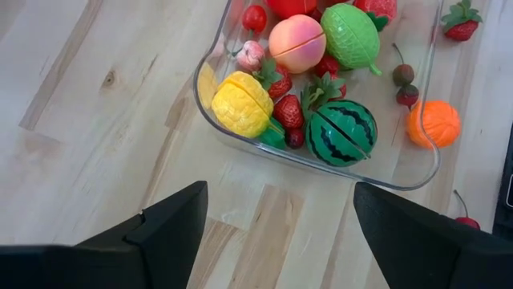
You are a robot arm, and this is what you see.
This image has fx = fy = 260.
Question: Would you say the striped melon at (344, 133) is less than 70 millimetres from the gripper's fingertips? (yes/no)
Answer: No.

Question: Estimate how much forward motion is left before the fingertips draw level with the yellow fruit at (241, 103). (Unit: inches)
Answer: Around 4.6 inches.

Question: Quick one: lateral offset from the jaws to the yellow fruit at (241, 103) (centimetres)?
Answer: Left 2.5 centimetres.

